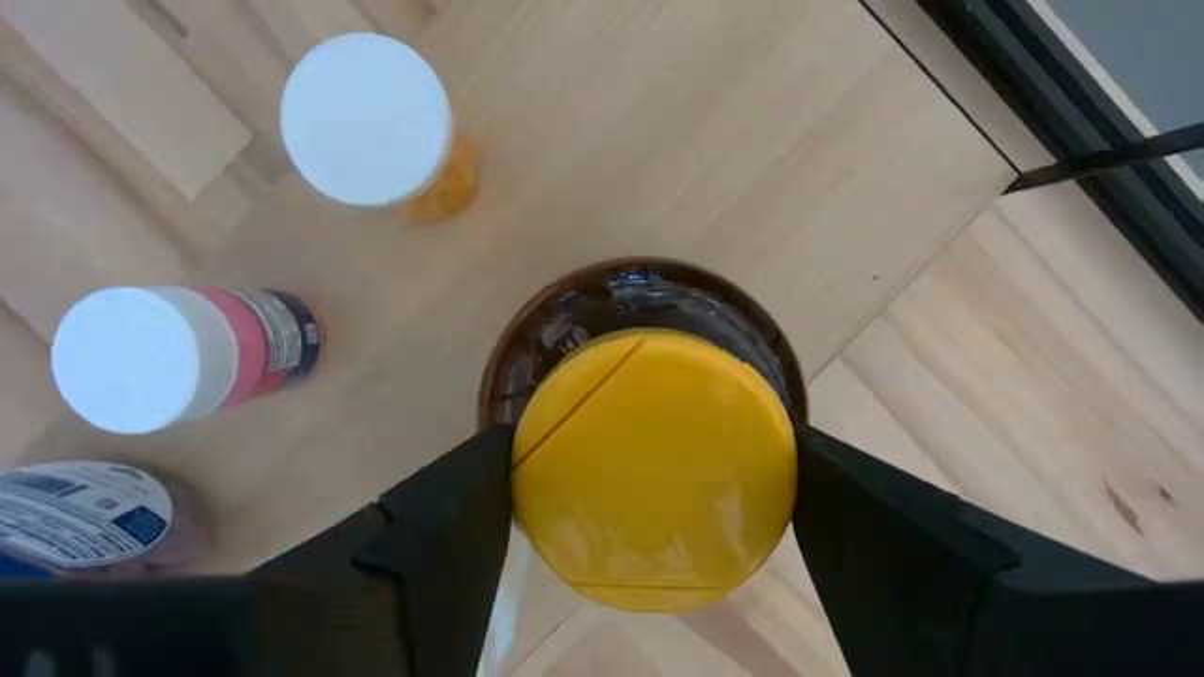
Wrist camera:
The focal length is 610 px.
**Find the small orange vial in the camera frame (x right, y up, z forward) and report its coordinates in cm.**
(-5.7, 5.1, 16.0)

